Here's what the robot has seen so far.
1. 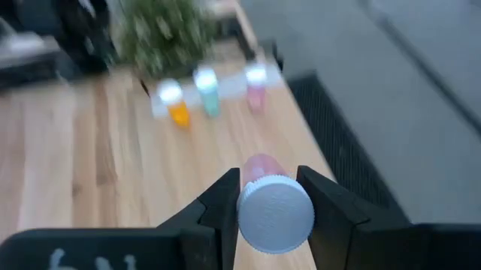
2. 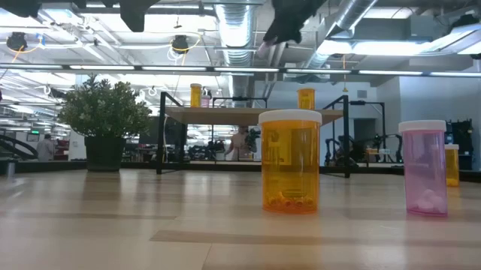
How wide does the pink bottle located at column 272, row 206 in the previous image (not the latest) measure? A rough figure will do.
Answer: 3 centimeters
